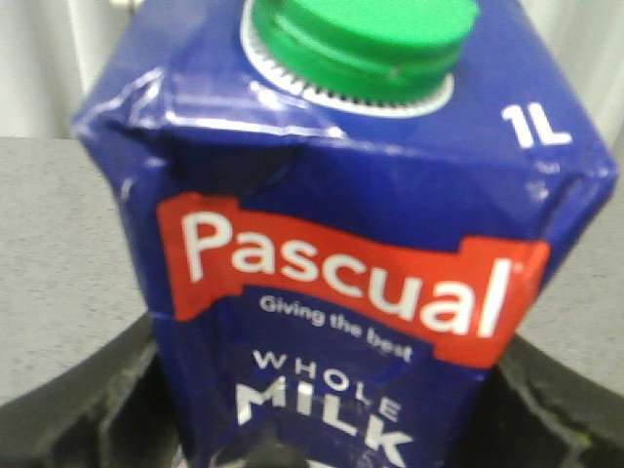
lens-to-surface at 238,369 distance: 8cm
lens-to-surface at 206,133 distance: 5cm
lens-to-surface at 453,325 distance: 6cm
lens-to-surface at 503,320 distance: 6cm
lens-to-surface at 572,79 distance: 56cm
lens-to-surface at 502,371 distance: 8cm
